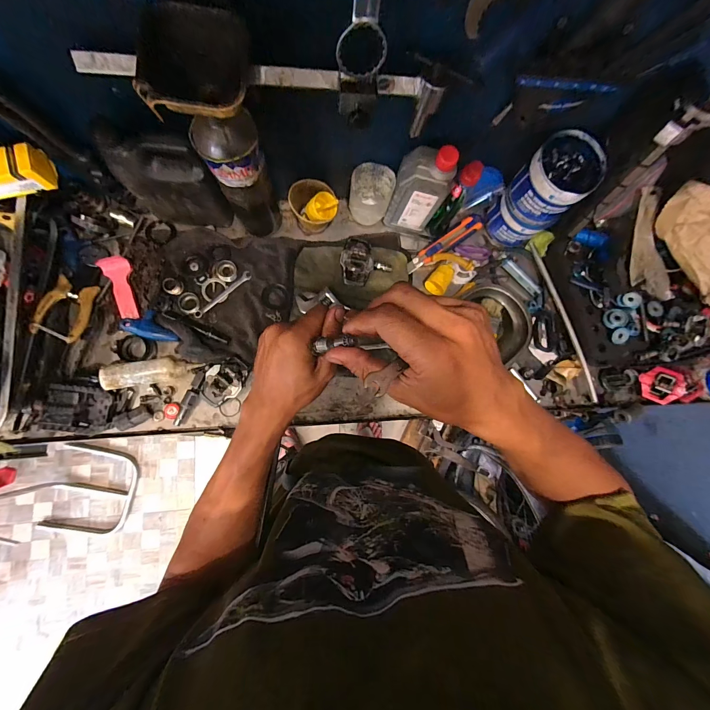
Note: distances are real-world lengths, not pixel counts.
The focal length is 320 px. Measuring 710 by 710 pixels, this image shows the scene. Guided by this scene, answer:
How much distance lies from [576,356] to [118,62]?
773 mm

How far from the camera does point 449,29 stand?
339 millimetres

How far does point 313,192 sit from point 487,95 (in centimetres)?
26.2

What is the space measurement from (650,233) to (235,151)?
682mm

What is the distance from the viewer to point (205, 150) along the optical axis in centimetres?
38.1

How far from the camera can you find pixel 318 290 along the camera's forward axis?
0.59m

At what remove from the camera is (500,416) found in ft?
0.83

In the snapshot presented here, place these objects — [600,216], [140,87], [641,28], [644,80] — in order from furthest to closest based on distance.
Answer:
[600,216]
[644,80]
[641,28]
[140,87]

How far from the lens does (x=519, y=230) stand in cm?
57.3

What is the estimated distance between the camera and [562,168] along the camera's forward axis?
1.700 ft

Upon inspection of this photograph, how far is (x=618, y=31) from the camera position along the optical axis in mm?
329

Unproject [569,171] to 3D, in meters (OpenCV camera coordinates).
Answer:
(0.344, -0.294, 0.516)

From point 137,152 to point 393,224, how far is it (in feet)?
1.34

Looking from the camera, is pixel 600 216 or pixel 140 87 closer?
pixel 140 87

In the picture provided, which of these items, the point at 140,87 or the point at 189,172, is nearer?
the point at 140,87

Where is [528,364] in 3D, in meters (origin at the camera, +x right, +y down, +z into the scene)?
(0.336, 0.018, 0.626)

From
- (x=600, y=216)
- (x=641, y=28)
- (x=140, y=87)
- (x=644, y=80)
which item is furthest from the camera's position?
(x=600, y=216)

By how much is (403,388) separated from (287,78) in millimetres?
371

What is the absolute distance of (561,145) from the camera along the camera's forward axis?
50.4 centimetres

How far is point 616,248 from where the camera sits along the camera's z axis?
566mm

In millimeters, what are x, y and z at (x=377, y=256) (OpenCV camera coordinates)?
(42, -185, 605)

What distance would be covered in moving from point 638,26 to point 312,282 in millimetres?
493

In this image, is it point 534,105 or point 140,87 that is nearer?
point 140,87
